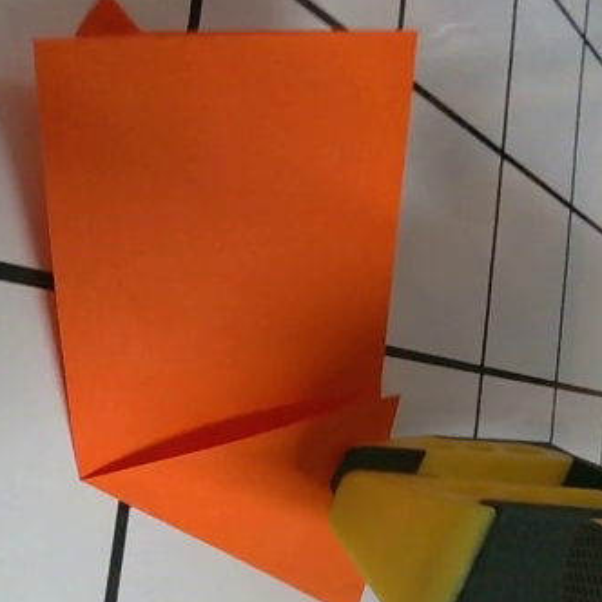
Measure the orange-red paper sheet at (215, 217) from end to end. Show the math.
Physical span: about 12.5 cm
Edges: (197, 538), (226, 34)
Span in pixels = sqrt((226 - 197)^2 + (538 - 34)^2) = 505 px
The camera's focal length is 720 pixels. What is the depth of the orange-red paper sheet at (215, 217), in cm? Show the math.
Depth = focal length * physical span / span in pixels = 720 * 12.5 / 505 = 17.8 cm
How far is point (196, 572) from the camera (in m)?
0.193
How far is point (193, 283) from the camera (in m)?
0.167
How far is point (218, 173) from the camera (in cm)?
16.2
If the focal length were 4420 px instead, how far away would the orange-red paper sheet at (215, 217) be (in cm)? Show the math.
Depth = focal length * physical span / span in pixels = 4420 * 12.5 / 505 = 109.4 cm
